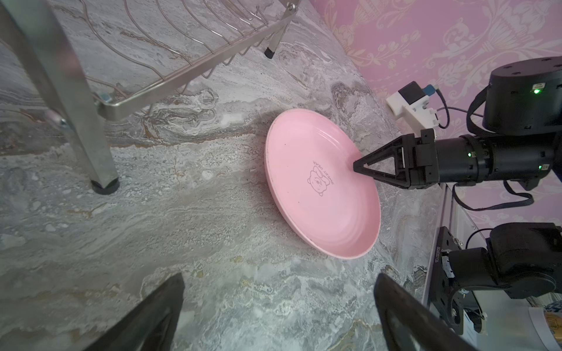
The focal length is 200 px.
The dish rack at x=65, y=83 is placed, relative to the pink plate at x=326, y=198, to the left in this shot.
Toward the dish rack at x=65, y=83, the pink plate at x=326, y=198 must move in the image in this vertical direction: up.
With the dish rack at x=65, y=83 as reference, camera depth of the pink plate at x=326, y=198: farther.
